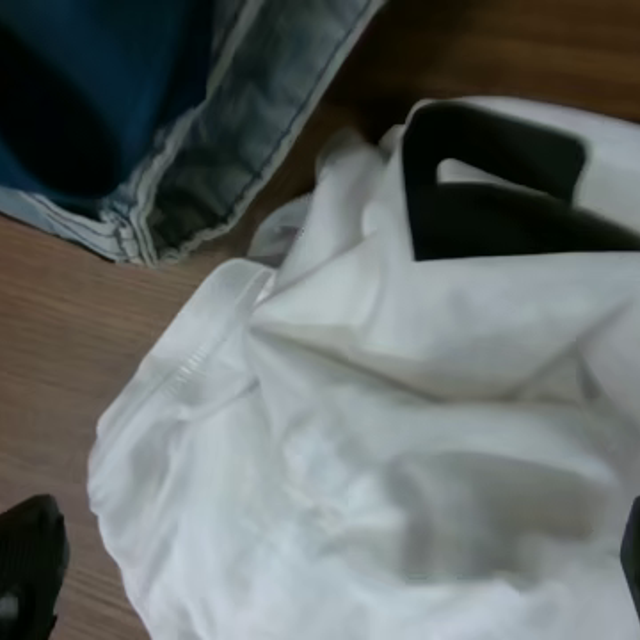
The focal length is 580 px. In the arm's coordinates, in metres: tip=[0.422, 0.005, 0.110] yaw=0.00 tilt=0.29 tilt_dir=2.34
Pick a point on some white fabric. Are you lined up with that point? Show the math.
White fabric: pixel (441, 374)
Going straight down, the gripper lands at: (410, 344)
Offset right in the picture ≈ 0.011 m
Offset up in the picture ≈ -0.011 m
Picture right, in the arm's axes = (cos(yaw), sin(yaw)) = (cos(0.00), sin(0.00)) = (1.000, 0.000)
Picture up, in the arm's axes = (-sin(yaw), cos(yaw)) = (0.000, 1.000)
Move = offset right · picture right + offset up · picture up = 0.011 · (1.000, 0.000) + (-0.011) · (0.000, 1.000) = (0.011, -0.011) m
New position = tip + move = (0.422, 0.005) + (0.011, -0.011) = (0.433, -0.006) m
Length of the move = √(0.011² + (-0.011)²) = 0.016 m
Lined up (within 0.02 m)? 0.016 < 0.02, so yes
